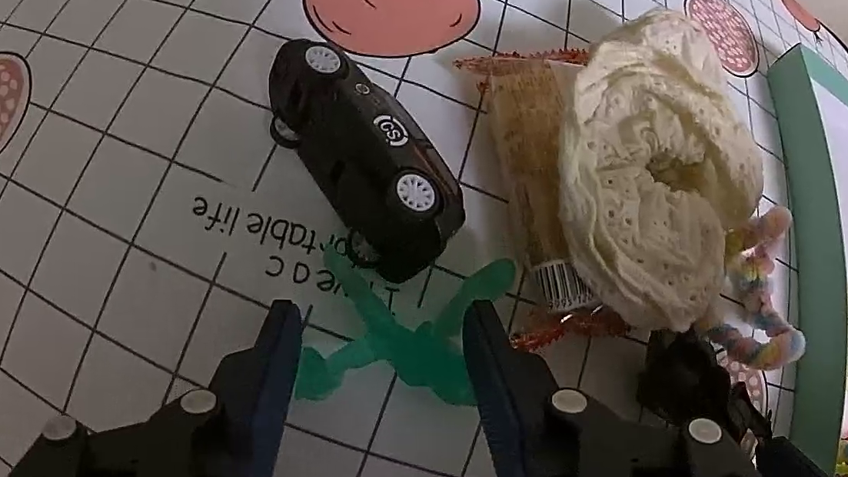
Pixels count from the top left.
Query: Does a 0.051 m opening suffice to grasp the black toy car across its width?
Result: yes
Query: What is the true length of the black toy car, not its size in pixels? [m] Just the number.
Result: 0.072
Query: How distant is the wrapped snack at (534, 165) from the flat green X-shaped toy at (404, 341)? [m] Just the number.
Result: 0.063
